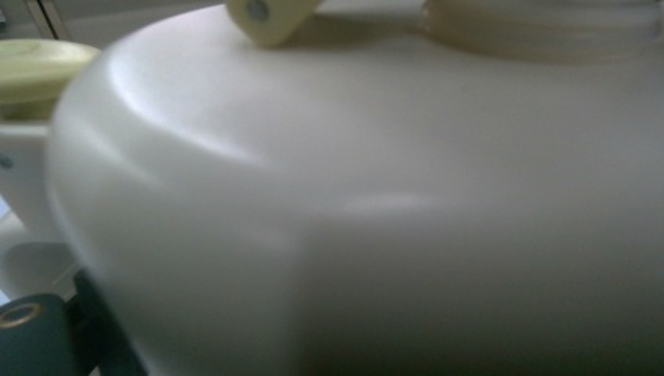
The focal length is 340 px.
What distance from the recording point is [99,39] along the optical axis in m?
1.113

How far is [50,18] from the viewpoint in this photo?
3.290 ft
